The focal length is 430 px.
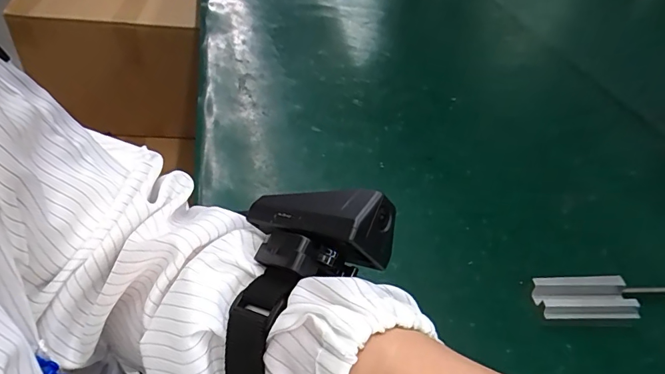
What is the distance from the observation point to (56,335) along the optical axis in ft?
0.722

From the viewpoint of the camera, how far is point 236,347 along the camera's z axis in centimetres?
17.9

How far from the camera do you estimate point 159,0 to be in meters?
0.988

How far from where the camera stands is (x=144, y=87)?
983 mm

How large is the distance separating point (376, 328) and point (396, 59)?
0.563 meters

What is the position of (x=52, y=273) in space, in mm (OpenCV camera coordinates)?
(-141, 44, 219)

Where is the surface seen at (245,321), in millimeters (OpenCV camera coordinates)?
(-36, 56, 182)

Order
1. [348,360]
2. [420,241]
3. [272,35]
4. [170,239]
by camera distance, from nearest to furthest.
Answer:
[348,360], [170,239], [420,241], [272,35]

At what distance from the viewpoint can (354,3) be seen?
34.18 inches

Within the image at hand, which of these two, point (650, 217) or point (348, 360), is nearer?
point (348, 360)

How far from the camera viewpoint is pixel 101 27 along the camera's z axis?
95.6 cm

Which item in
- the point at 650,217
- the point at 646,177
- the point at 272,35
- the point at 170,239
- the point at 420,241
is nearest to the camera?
the point at 170,239

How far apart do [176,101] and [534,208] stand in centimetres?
79.8

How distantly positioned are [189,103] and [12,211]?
831 millimetres

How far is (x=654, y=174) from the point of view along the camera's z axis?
51.2 centimetres

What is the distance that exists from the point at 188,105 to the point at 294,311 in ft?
2.941

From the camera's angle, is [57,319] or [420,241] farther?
[420,241]

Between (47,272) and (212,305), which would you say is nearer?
(212,305)

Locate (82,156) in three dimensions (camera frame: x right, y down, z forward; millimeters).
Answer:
(-131, -16, 227)

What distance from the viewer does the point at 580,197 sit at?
0.461 m

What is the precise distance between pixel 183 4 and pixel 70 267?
3.000 ft

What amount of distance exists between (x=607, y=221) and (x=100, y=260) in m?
0.446

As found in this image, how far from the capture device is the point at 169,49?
36.48 inches
